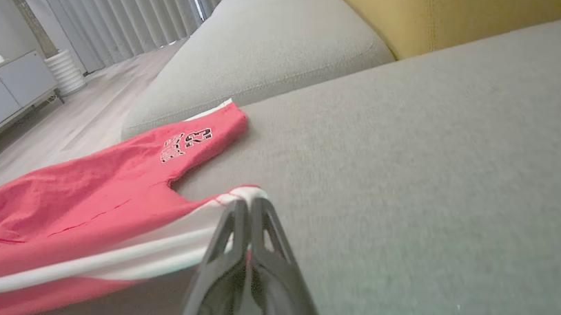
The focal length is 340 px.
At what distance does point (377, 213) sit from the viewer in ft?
0.68

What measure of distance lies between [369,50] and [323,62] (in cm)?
8.0

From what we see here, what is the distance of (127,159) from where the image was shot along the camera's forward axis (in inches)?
13.95

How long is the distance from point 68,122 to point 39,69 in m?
0.88

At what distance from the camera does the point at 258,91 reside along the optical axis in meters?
0.62

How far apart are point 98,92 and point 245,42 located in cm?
253.6

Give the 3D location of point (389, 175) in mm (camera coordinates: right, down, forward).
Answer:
(70, 12, 230)

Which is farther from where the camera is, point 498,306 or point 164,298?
point 164,298

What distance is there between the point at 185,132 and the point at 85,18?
4040 millimetres

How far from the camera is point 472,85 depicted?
0.30 m

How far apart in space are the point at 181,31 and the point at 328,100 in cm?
372.0

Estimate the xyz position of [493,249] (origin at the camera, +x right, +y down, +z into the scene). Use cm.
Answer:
(10.2, 4.5, 17.0)

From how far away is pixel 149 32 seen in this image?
12.000 ft

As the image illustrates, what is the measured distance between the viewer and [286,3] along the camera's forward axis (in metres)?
1.05

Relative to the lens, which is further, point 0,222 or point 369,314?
point 0,222

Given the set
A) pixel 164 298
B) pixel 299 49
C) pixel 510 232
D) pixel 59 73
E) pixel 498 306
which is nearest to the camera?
pixel 498 306

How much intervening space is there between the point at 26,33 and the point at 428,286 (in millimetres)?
3919

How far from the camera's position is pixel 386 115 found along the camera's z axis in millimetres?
293

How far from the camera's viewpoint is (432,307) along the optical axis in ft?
0.51

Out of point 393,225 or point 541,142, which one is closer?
point 393,225

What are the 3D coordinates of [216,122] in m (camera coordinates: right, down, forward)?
(-0.067, -0.036, 0.351)

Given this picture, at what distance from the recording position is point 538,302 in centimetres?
14.6

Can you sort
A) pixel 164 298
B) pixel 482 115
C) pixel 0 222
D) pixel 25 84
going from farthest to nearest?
1. pixel 25 84
2. pixel 0 222
3. pixel 482 115
4. pixel 164 298
